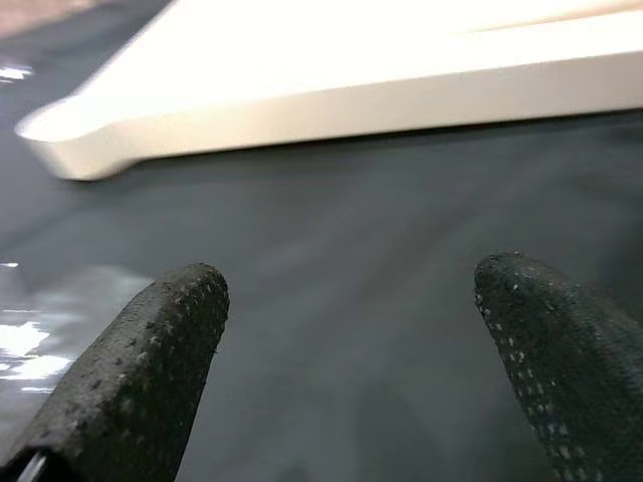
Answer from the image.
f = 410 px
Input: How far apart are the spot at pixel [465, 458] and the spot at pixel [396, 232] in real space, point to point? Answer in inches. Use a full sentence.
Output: Taking depth into account, the spot at pixel [465, 458] and the spot at pixel [396, 232] are 4.1 in apart.
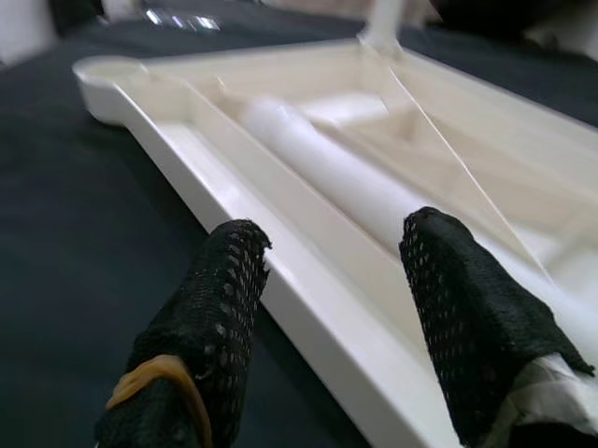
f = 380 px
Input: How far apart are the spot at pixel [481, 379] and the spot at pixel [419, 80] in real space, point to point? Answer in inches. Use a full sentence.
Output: Taking depth into account, the spot at pixel [481, 379] and the spot at pixel [419, 80] are 15.1 in apart.
